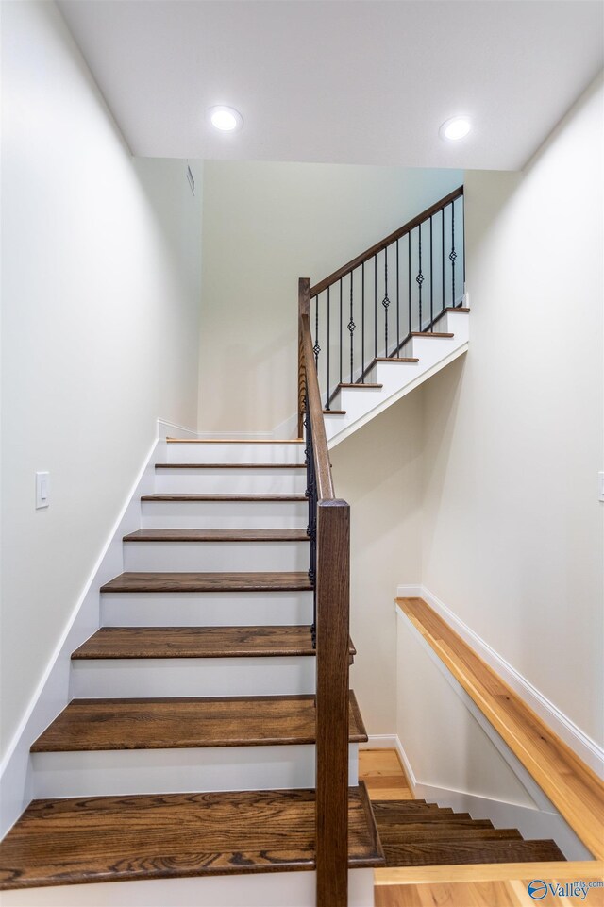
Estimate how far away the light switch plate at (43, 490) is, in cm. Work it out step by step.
Edges: (42, 471), (42, 509)
Real size ≈ 12.1 cm
Size in the image = 509 - 471 = 38 px
Focal length ≈ 470 px
Depth = focal length * real size / size in the image = 470 * 12.1 / 38 = 149.7 cm
